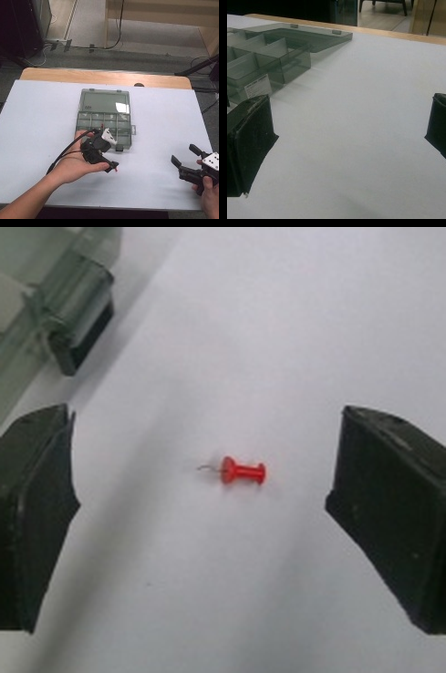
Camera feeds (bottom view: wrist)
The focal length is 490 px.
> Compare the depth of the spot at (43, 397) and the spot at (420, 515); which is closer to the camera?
The spot at (420, 515)
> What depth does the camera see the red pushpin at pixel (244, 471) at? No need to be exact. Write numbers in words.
Sixteen centimetres
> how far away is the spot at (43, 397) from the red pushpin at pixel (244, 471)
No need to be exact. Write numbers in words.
Seven centimetres
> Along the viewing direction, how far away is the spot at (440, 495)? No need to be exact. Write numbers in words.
Seven centimetres
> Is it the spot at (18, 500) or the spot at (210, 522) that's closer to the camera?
The spot at (18, 500)
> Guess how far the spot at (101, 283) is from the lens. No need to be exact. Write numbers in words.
Thirteen centimetres
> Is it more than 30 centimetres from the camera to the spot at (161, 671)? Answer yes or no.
No
